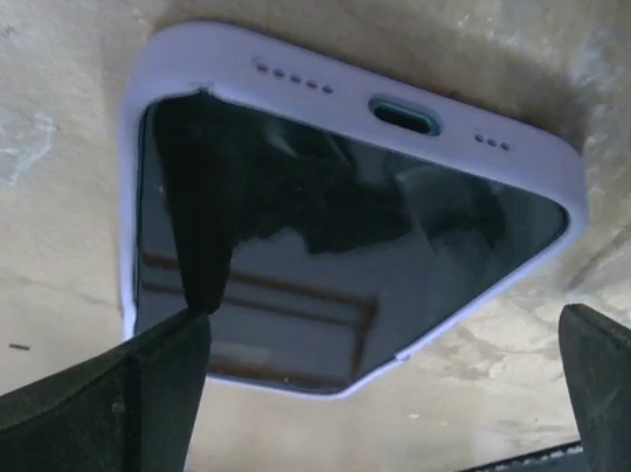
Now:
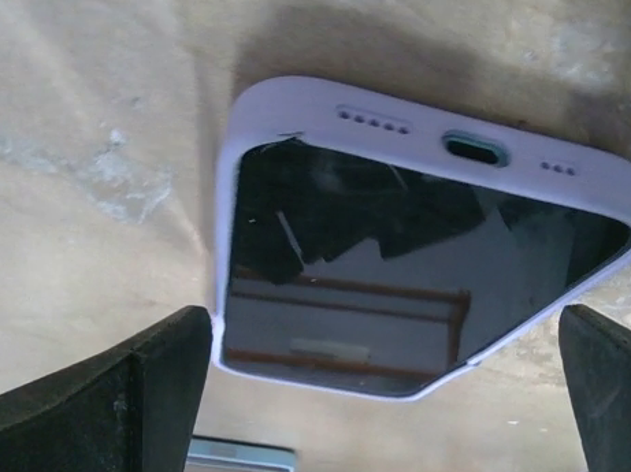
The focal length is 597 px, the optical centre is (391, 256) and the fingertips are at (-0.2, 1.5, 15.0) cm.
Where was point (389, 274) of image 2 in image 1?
[298, 270]
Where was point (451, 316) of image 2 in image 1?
[356, 320]
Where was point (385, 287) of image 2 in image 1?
[294, 285]
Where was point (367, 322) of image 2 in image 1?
[272, 321]
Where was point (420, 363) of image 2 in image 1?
[323, 365]
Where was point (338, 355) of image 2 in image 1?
[239, 354]
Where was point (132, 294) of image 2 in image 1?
[0, 269]
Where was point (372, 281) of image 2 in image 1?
[282, 277]
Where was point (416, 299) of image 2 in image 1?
[323, 299]
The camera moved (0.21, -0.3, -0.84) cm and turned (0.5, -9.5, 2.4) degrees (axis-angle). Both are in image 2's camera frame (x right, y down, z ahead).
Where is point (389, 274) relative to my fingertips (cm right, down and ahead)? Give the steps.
In image 1: (298, 270)
Lens distortion: small
Without the rotation = (298, 270) rotated by (-0.5, 9.5, -2.4) degrees = (398, 277)
Parallax in x = 398 - 389 = 9 px, too small to triangulate
Depth ≈ 13.4 cm
Right of the camera = (x - centre x) × depth / focal length = (389 - 391) × 13.4 / 597 = 0.0 cm
Down from the camera = (y - centre y) × depth / focal length = (274 - 256) × 13.4 / 597 = 0.4 cm
Offset = (right, down, depth) - fingertips = (0.0, 0.4, 13.4) - (-0.2, 1.5, 15.0) = (0.2, -1.1, -1.6) cm
If I closed now, would that point be between the fingertips? no
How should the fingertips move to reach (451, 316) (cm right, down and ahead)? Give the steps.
In image 1: (356, 320)
Lens distortion: small
Without the rotation = (356, 320) rotated by (-0.5, 9.5, -2.4) degrees = (458, 325)
Parallax in y = 325 - 316 = 9 px, too small to triangulate
Depth ≈ 15.3 cm
Right of the camera = (x - centre x) × depth / focal length = (451 - 391) × 15.3 / 597 = 1.5 cm
Down from the camera = (y - centre y) × depth / focal length = (316 - 256) × 15.3 / 597 = 1.5 cm
Offset = (right, down, depth) - fingertips = (1.5, 1.5, 15.3) - (-0.2, 1.5, 15.0) = (1.7, 0.0, 0.3) cm
If I closed now, would that point be between the fingertips? yes
